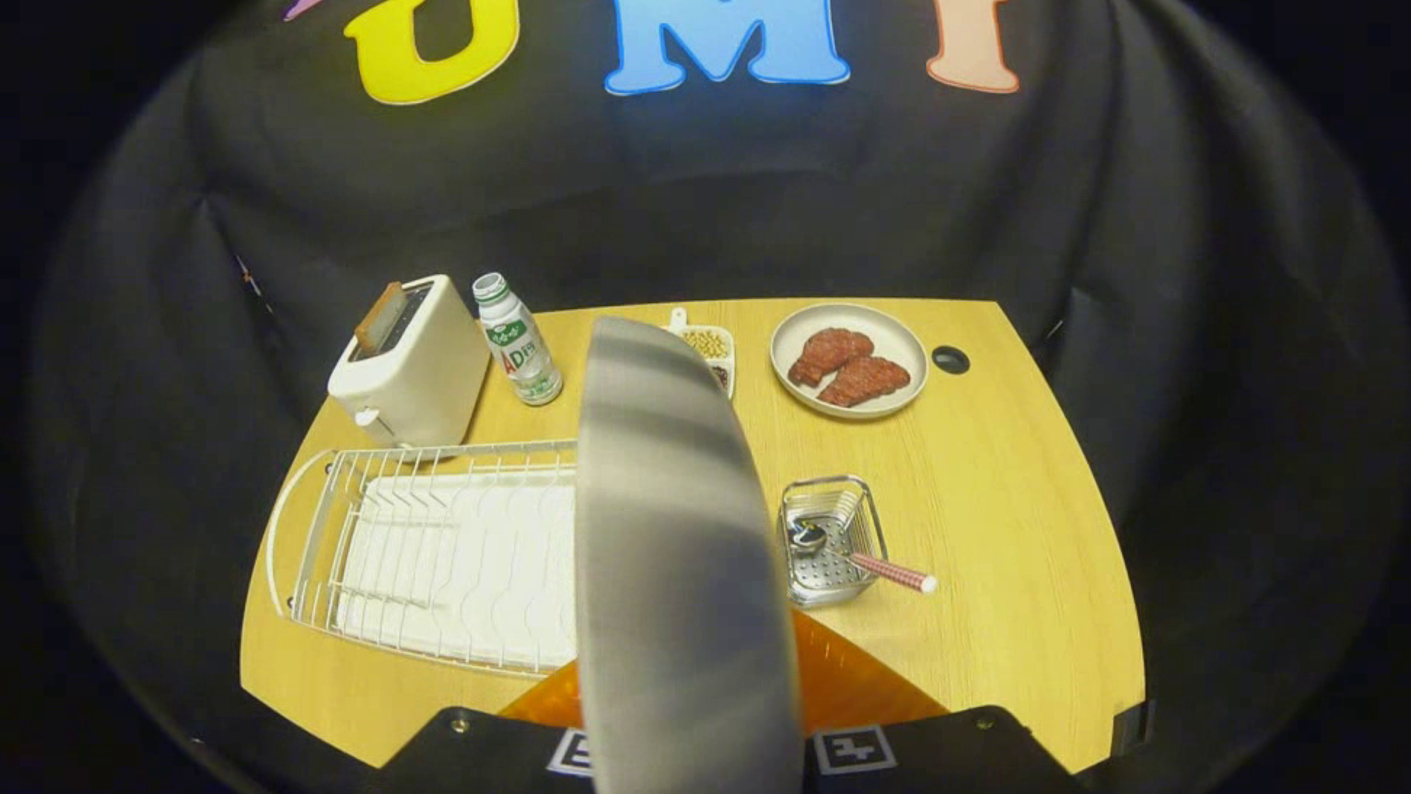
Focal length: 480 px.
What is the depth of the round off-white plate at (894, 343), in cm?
59.4
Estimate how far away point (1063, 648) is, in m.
0.322
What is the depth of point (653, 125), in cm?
50.8
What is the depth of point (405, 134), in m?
0.422
